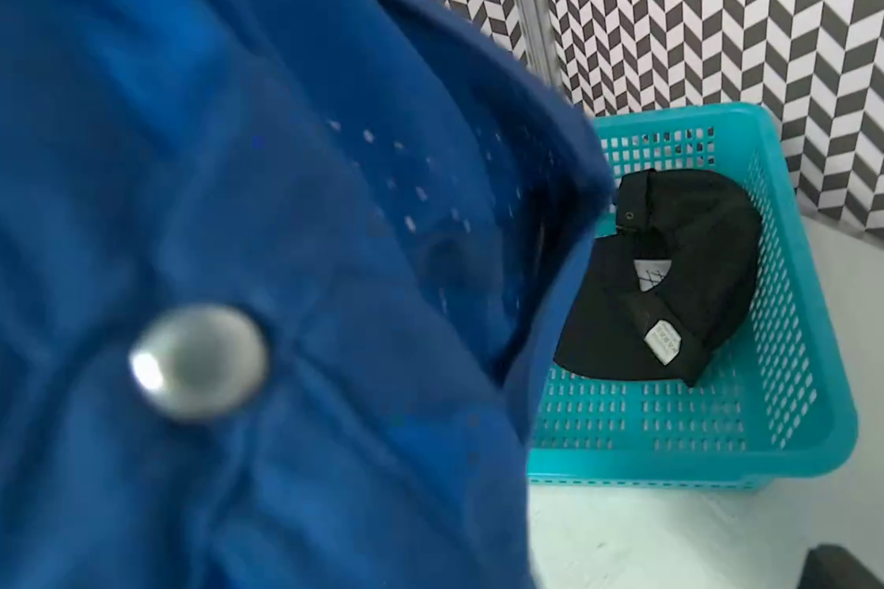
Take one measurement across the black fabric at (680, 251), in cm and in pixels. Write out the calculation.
Real size: about 19.1 cm
Edge pixels: (634, 380), (709, 172)
Size in the image = sqrt((709 - 634)^2 + (380 - 172)^2) = 221 px
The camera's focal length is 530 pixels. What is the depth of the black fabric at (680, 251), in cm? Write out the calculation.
Distance = focal length * real size / size in the image = 530 * 19.1 / 221 = 45.8 cm
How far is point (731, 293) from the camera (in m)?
0.442
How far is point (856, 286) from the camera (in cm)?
47.3
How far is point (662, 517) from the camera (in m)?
0.373
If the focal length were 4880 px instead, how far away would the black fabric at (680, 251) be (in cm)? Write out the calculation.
Distance = focal length * real size / size in the image = 4880 * 19.1 / 221 = 421.8 cm
